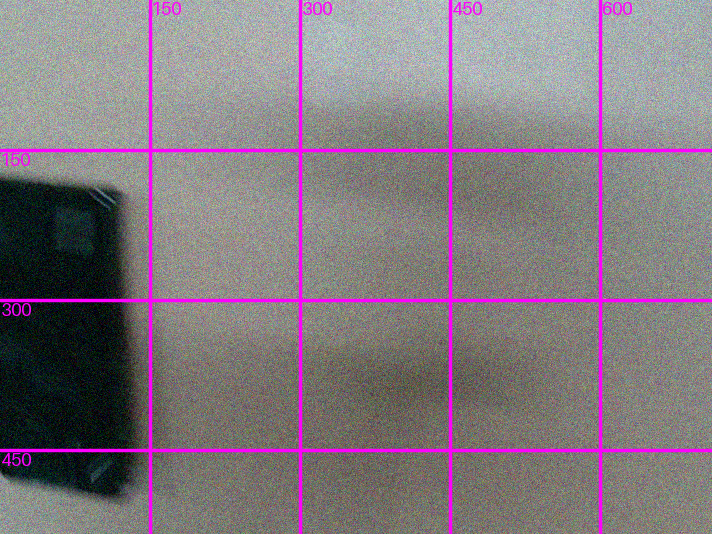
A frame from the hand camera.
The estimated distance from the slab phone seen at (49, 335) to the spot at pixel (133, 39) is 14.3 cm.
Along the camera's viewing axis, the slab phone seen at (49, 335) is 32.1 cm out.
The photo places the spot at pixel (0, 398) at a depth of 33.8 cm.
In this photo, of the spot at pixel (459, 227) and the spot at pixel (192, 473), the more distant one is the spot at pixel (192, 473).
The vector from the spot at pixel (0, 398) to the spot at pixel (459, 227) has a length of 24.5 cm.
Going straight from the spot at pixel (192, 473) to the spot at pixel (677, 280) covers 24.7 cm.
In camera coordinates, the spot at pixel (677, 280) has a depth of 27.3 cm.
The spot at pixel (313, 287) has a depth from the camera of 29.8 cm.
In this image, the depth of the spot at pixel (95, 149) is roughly 29.4 cm.
